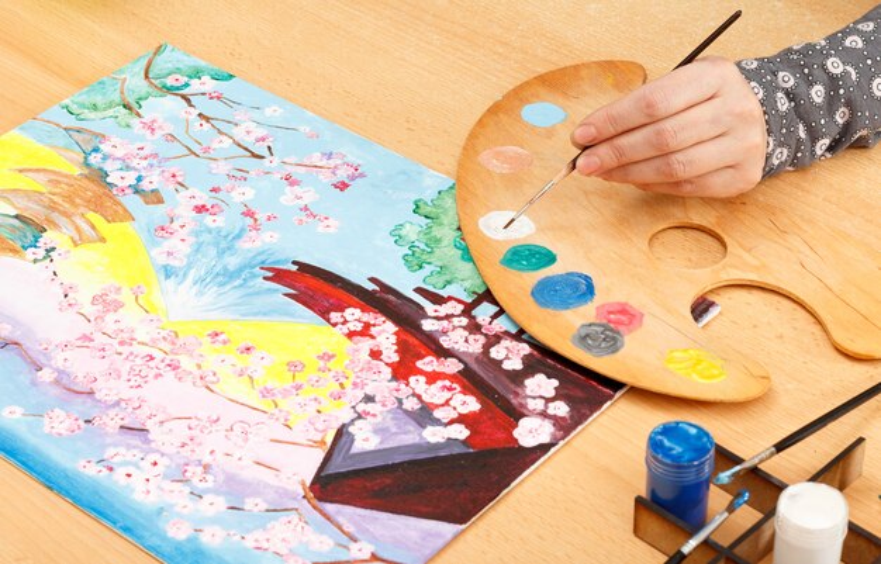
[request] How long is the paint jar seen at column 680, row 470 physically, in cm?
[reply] 6.2cm
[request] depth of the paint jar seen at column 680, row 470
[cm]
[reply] 120.7cm
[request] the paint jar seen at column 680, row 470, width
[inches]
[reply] 1.5in
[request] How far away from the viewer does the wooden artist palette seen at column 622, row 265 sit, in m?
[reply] 1.402m
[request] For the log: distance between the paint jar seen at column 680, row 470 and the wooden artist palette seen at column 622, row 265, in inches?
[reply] 9.1in
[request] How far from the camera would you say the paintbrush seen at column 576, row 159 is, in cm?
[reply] 143.5cm
